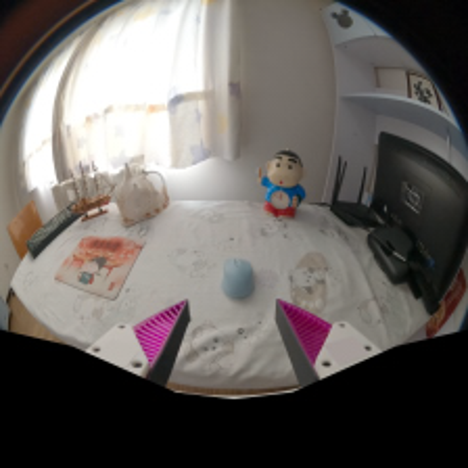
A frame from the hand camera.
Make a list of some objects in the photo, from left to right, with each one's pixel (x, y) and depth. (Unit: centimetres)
- wooden model ship: [90, 205], 52.6 cm
- red mouse pad: [99, 266], 36.7 cm
- white teapot: [136, 201], 51.0 cm
- light blue computer mouse: [237, 283], 33.6 cm
- cartoon figure clock: [285, 170], 49.8 cm

